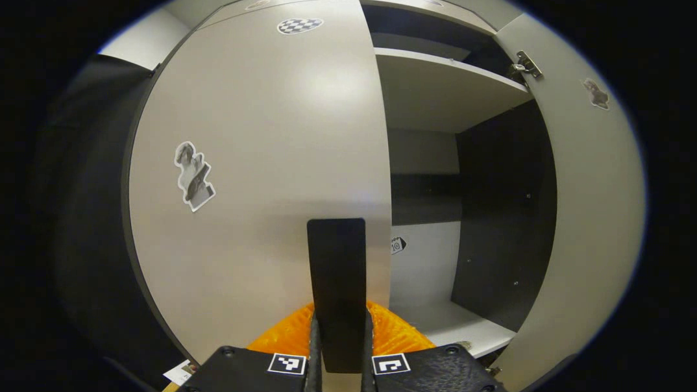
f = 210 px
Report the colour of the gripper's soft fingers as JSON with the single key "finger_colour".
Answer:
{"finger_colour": "orange"}
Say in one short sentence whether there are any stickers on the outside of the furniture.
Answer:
Yes, there are stickers on it.
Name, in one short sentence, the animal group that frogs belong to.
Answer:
Frogs are amphibians.
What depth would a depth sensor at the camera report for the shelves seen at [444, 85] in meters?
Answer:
0.232 meters.
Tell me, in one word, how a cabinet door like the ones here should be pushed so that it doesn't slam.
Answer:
Gently
